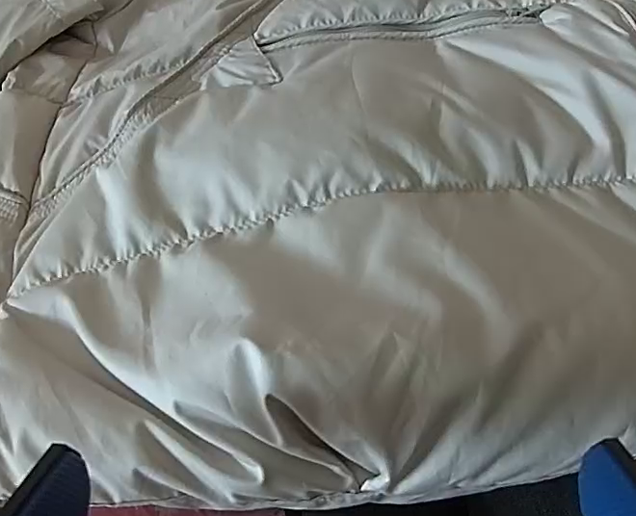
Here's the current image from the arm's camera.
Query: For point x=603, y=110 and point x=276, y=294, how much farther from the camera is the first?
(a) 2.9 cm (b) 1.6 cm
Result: (a)
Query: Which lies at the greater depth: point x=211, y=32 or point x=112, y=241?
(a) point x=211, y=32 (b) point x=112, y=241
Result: (a)
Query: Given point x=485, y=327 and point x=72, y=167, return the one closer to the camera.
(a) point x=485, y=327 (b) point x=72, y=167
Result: (a)
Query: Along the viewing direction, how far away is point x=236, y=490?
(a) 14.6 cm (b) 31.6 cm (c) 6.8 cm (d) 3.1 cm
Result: (a)
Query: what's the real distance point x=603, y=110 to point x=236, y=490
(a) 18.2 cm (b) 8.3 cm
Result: (a)
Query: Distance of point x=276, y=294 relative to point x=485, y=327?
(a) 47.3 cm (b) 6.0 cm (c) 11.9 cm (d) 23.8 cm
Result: (b)
